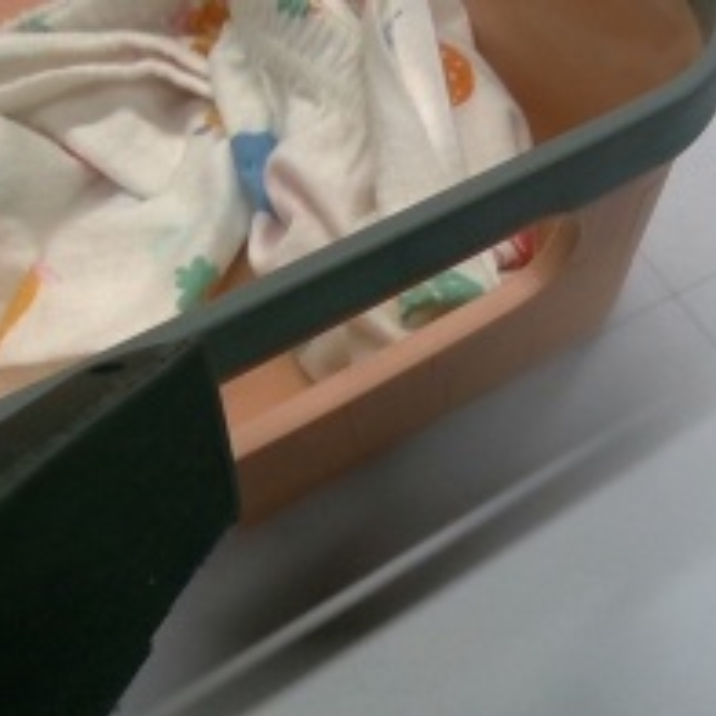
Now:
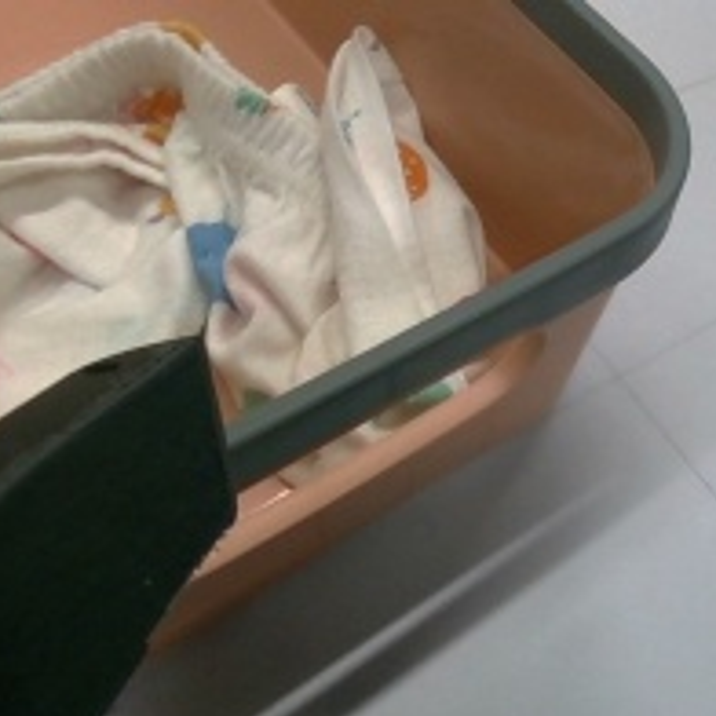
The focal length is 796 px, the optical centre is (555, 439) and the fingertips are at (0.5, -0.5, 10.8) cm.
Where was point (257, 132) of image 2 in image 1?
[298, 36]
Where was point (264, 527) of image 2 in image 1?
[293, 419]
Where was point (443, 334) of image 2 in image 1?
[458, 206]
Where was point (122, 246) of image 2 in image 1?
[169, 158]
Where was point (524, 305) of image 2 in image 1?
[551, 179]
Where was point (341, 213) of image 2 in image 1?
[378, 115]
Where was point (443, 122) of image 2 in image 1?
[495, 28]
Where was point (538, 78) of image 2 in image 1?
out of view
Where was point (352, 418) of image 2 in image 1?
[364, 298]
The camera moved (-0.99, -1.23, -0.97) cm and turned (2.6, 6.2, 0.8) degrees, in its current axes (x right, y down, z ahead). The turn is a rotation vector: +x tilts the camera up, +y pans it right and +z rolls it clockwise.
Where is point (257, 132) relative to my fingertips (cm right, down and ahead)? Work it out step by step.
Same point in image 1: (298, 36)
Lens distortion: small
Corrected for the turn = (298, 36) rotated by (-2.6, -6.2, -0.8) degrees = (200, 69)
Disparity in y = 69 − 132 = -63 px
Pixels from centre = 69 − 439 = -370 px
Depth = (focal length × move down − pixels from centre × move ahead) / disparity = (796 × (-1.23) − (-370) × (-0.97)) / (-63) = (-979.08 − 358.9) / (-63) = -1337.98 / (-63) = 21.2 cm
Right of the camera = (x − centre x) × depth / focal length = (257 − 555) × 21.2 / 796 = -7.9 cm
Down from the camera = (y − centre y) × depth / focal length = (132 − 439) × 21.2 / 796 = -8.2 cm
From the fingertips = (right, down, depth) − fingertips = (-7.9, -8.2, 21.2) − (0.5, -0.5, 10.8) = (-8.4, -7.7, 10.4) cm
Between the fingers? no
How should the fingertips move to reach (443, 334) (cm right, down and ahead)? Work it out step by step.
Same point in image 1: (458, 206)
Lens distortion: small
Corrected for the turn = (458, 206) rotated by (-2.6, -6.2, -0.8) degrees = (368, 243)
Disparity in y = 243 − 334 = -91 px
Pixels from centre = 243 − 439 = -196 px
Depth = (focal length × move down − pixels from centre × move ahead) / disparity = (796 × (-1.23) − (-196) × (-0.97)) / (-91) = (-979.08 − 190.12) / (-91) = -1169.2 / (-91) = 12.8 cm
Right of the camera = (x − centre x) × depth / focal length = (443 − 555) × 12.8 / 796 = -1.8 cm
Down from the camera = (y − centre y) × depth / focal length = (334 − 439) × 12.8 / 796 = -1.7 cm
From the fingertips = (right, down, depth) − fingertips = (-1.8, -1.7, 12.8) − (0.5, -0.5, 10.8) = (-2.3, -1.2, 2.0) cm
Between the fingers? no
